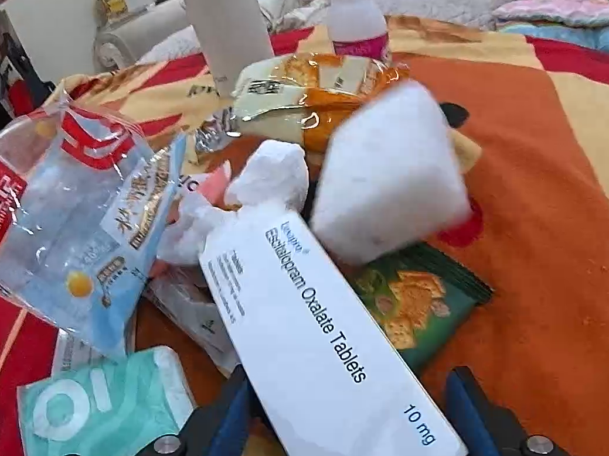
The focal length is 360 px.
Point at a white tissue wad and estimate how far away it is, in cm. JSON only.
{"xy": [390, 189], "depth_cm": 12.0}
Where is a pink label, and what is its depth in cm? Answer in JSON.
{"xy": [377, 47], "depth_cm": 24.4}
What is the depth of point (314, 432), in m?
0.093
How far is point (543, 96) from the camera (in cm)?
22.5
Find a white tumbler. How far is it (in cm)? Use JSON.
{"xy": [230, 17], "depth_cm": 23.7}
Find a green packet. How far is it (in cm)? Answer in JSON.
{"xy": [416, 292], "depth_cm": 13.6}
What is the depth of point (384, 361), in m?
0.100
